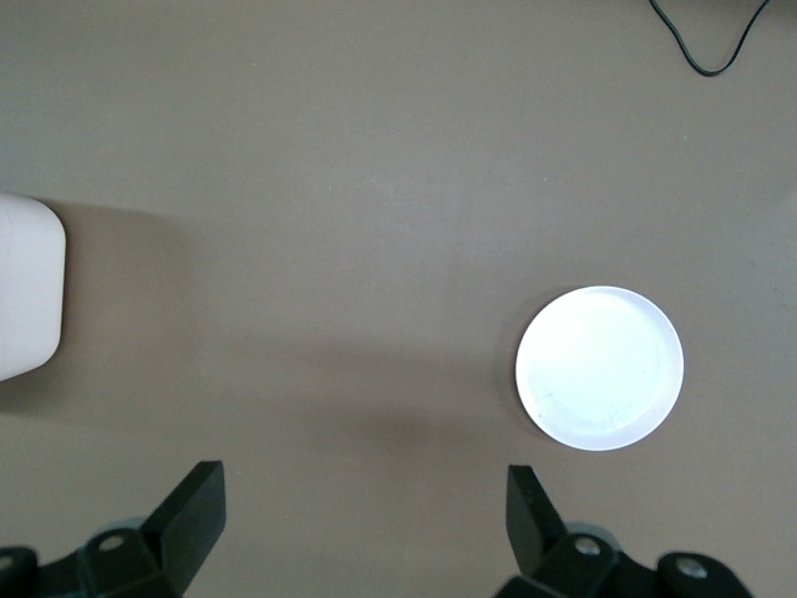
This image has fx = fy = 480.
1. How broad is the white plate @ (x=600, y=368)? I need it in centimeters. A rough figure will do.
19 centimeters
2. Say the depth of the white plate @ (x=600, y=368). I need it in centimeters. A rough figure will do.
55 centimeters
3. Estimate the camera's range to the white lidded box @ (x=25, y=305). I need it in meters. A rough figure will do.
0.48 meters
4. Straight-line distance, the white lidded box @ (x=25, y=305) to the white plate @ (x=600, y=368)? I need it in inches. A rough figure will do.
24 inches
